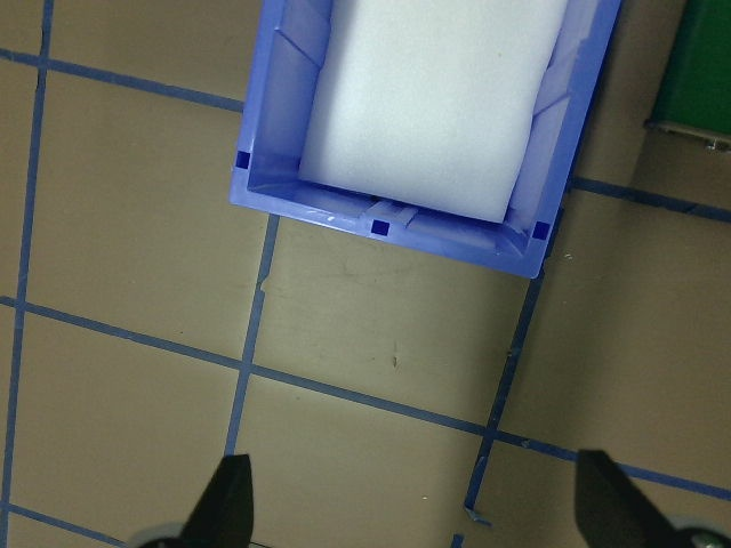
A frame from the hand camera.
What's the spatial distance between the surface at column 699, row 264 and the surface at column 705, row 404? Measure in mm. 123mm
What's the spatial distance between the surface at column 279, row 321 and the surface at column 472, row 515? Measure in mm. 259mm
What's the spatial distance between the surface at column 401, row 504 and the surface at column 409, row 243? Measure in mm. 304mm
what depth is the surface at column 410, row 499 at
Measure in mm. 508mm
Which is nearer to the camera, would you say: the surface at column 699, row 264 or the surface at column 472, row 515? The surface at column 699, row 264
Looking at this photo, what's the depth of the surface at column 401, row 504? Measure in mm. 510mm
Is the surface at column 409, row 243 or the surface at column 279, row 321 the nearer one? The surface at column 409, row 243
Please tell me the depth of the surface at column 705, row 404 as seen from the camera. Measure in mm. 452mm
